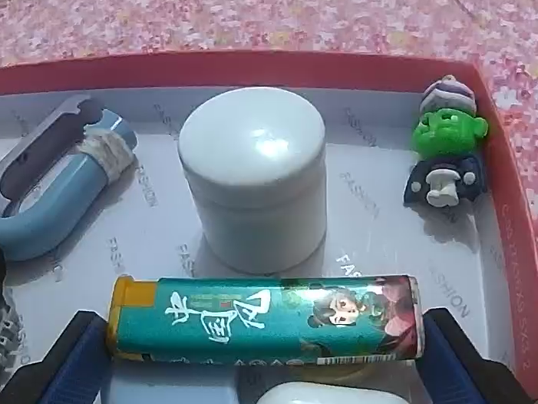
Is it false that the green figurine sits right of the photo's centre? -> No.
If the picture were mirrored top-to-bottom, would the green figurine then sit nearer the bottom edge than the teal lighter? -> Yes.
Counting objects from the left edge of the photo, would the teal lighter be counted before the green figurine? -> Yes.
